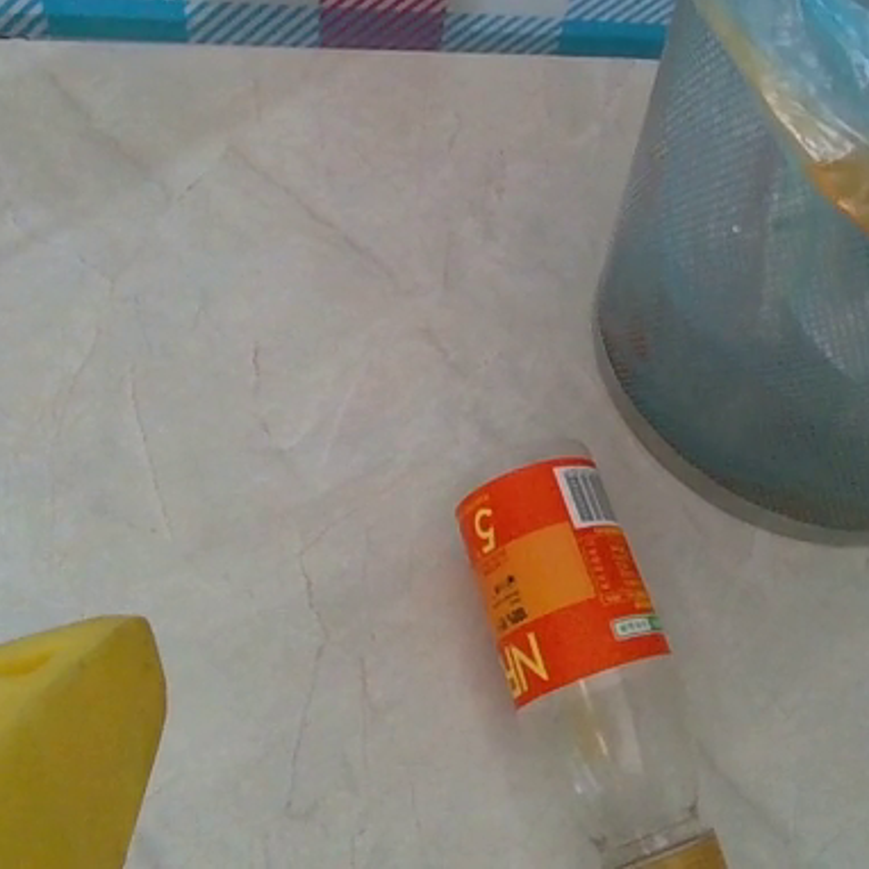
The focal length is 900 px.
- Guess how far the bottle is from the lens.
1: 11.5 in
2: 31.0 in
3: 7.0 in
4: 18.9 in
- 1
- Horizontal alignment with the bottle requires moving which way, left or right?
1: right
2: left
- 1
